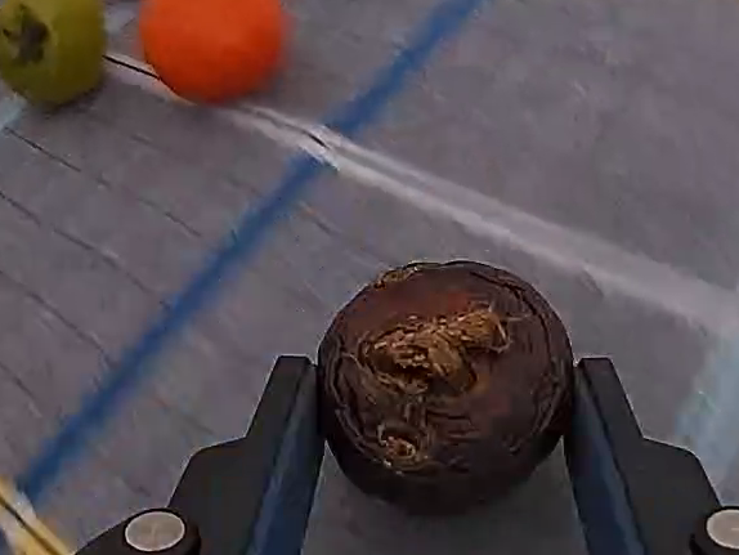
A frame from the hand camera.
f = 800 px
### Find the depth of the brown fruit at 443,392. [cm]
10.3 cm

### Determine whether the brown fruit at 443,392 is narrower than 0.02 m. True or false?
false

